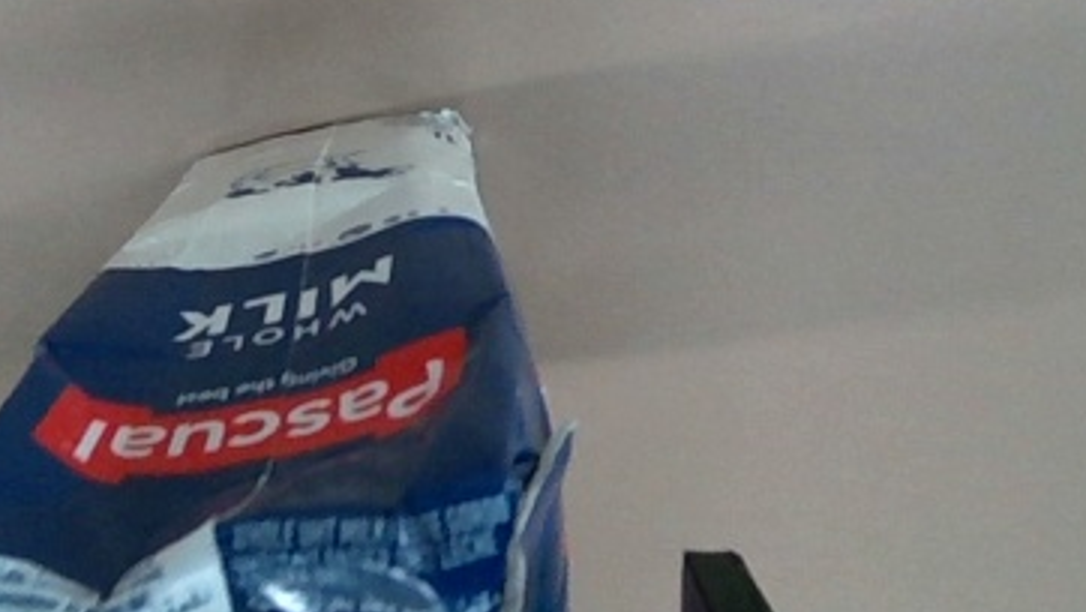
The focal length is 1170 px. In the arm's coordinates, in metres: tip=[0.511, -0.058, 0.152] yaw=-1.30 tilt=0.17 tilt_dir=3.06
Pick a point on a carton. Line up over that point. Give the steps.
Carton: pixel (274, 451)
Spot straight below the gripper: (401, 220)
Error right in the picture: about -0.003 m
Error up in the picture: about 0.033 m (measured parallel to the ground, though from here the point appears below the landing spot)
Picture right, in the arm's axes = (cos(yaw), sin(yaw)) = (cos(-1.30), sin(-1.30)) = (0.267, -0.964)
Picture up, in the arm's axes = (-sin(yaw), cos(yaw)) = (0.964, 0.267)
Move = error right * picture right + error up * picture up = -0.003 * (0.267, -0.964) + 0.033 * (0.964, 0.267) = (0.031, 0.012) m
Goal = tip + move = (0.511, -0.058) + (0.031, 0.012) = (0.542, -0.046) m
Distance to move = sqrt(0.031^2 + 0.012^2) = 0.033 m
Lined up already (within 0.02 m)? 0.033 >= 0.02, so no
